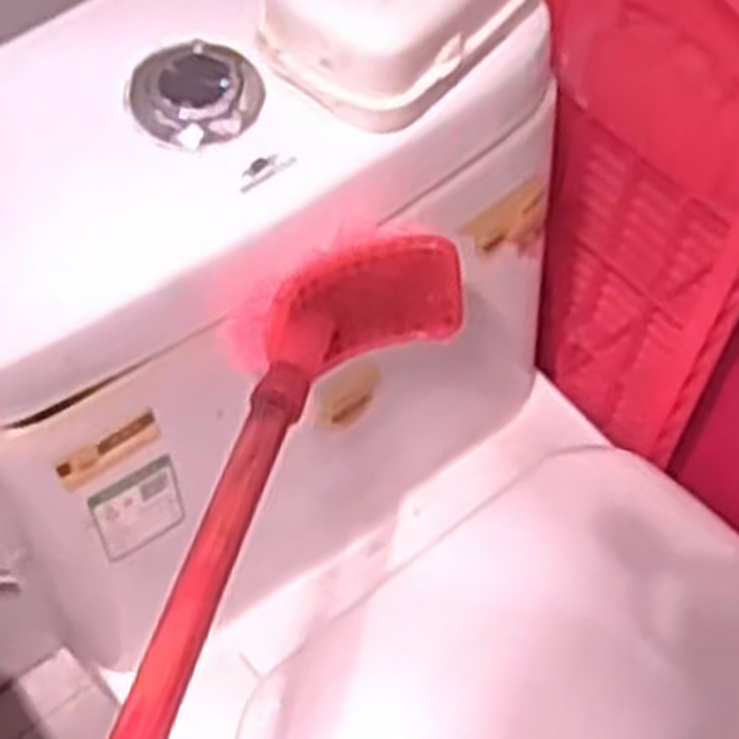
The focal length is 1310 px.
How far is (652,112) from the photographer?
814mm

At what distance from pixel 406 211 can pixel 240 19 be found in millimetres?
117

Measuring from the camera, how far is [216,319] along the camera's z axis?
22.58 inches

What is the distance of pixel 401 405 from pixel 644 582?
0.609 ft

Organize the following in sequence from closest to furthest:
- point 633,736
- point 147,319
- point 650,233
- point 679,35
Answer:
point 147,319 → point 633,736 → point 679,35 → point 650,233

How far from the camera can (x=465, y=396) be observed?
0.832 m

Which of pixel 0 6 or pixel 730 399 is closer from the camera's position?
pixel 0 6

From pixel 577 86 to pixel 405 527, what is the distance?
0.304m

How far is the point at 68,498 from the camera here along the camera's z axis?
0.596 m

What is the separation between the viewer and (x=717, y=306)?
0.798m

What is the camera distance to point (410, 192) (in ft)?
1.975

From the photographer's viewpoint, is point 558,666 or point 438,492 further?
point 438,492

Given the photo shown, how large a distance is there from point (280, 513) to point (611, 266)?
28.9 centimetres

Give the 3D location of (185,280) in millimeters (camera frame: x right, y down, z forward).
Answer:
(-77, -37, 557)

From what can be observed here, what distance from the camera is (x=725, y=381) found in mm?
1097

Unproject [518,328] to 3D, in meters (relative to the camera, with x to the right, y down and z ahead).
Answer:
(0.093, -0.025, 0.816)

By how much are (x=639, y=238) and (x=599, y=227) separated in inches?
1.19

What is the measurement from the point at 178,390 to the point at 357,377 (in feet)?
0.424

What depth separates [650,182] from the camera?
2.756ft

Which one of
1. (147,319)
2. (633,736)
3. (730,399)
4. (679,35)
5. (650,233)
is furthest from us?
(730,399)

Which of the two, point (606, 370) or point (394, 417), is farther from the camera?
point (606, 370)

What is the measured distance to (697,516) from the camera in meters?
0.765

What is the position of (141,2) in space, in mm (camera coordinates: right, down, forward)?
(-105, -168, 618)
